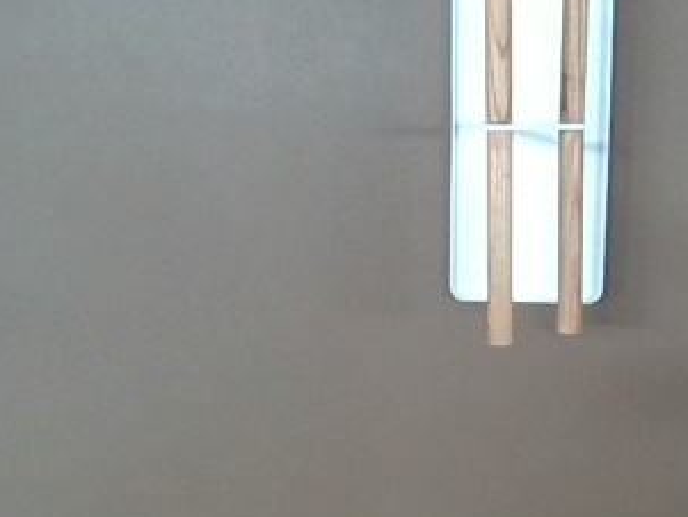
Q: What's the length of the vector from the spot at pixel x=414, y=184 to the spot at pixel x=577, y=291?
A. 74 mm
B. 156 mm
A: B
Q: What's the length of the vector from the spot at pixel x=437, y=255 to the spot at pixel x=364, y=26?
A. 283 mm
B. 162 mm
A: B
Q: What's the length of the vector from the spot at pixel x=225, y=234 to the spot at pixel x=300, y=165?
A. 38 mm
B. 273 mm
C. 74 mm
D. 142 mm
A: C
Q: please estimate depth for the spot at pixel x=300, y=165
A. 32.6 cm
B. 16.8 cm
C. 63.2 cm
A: C
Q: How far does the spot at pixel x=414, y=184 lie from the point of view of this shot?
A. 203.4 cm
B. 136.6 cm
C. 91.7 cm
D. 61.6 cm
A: D
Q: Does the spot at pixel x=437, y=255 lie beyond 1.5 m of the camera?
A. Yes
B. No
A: B
